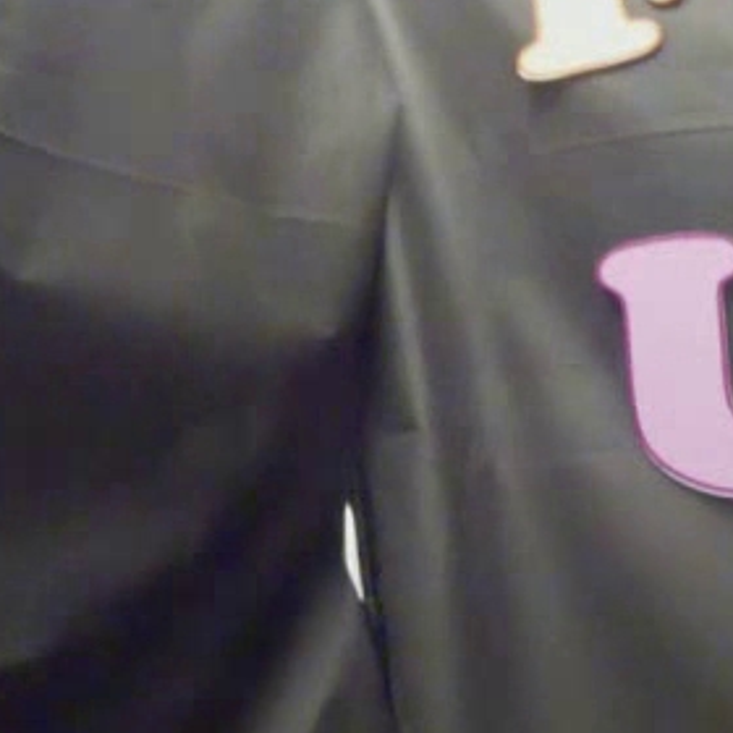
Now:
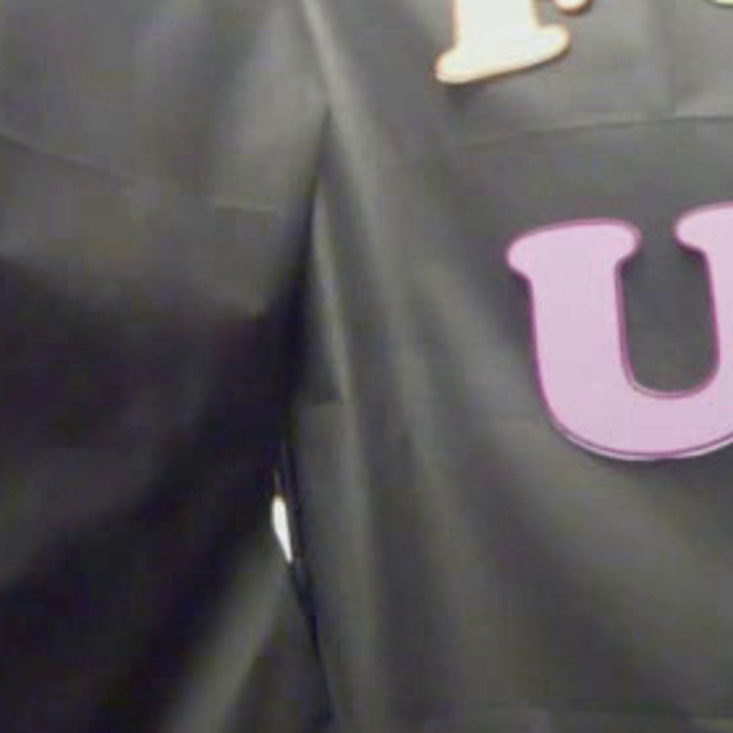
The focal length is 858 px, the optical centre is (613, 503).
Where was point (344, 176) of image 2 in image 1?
[419, 183]
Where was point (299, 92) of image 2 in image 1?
[368, 92]
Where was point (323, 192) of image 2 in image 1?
[396, 200]
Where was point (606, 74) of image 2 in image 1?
[702, 74]
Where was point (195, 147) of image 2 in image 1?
[256, 155]
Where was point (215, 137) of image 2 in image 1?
[276, 141]
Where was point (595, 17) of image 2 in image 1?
[688, 11]
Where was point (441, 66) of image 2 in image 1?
[522, 63]
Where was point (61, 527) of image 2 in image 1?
[115, 565]
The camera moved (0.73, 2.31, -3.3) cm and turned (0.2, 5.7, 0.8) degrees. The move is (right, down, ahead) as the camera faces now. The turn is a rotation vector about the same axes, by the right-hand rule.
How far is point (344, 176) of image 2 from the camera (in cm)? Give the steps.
Match in image 1: (419, 183)
Lens distortion: too large to triangulate
Estimated depth ≈ 43.0 cm
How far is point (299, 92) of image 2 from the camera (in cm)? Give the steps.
Match in image 1: (368, 92)
Lens distortion: too large to triangulate
Estimated depth ≈ 41.8 cm
